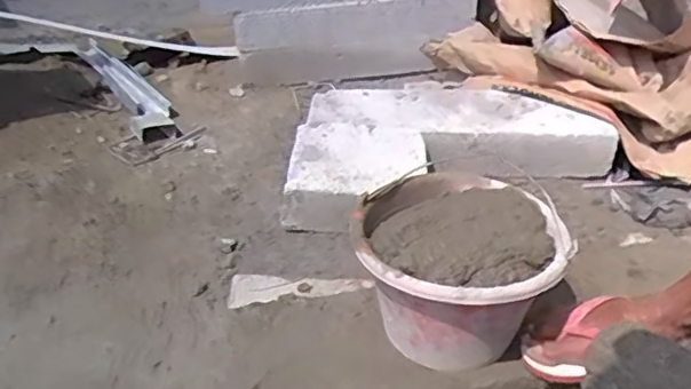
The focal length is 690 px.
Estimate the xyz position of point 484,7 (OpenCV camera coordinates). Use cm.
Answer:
(34.3, -46.1, 170.9)

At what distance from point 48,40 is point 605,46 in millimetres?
1342

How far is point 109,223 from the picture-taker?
1241 millimetres

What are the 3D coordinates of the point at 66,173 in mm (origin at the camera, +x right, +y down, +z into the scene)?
(-556, -42, 1383)

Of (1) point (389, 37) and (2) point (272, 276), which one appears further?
(1) point (389, 37)

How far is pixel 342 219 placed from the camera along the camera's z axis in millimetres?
1188

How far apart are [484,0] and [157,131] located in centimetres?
84.8

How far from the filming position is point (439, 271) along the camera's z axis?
738mm

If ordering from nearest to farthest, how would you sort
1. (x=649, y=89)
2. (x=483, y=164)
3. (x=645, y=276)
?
(x=645, y=276)
(x=483, y=164)
(x=649, y=89)

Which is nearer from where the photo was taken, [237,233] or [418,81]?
[237,233]

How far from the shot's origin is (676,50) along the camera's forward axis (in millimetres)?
1464

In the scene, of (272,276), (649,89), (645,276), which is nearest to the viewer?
(645,276)

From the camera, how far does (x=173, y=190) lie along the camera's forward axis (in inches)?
51.60

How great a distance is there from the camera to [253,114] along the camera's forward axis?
155.0cm

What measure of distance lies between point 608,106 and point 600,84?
0.168ft

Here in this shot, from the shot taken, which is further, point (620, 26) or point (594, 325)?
point (620, 26)

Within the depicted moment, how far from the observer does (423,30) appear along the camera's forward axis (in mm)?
1668

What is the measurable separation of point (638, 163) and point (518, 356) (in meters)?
0.626

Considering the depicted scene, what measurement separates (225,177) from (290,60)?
0.433 m

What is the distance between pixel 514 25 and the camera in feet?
5.022

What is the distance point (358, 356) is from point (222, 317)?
182 mm

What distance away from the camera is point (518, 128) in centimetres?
131.0

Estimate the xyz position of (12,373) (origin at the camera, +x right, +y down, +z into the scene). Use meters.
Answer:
(-0.394, 0.212, 0.819)
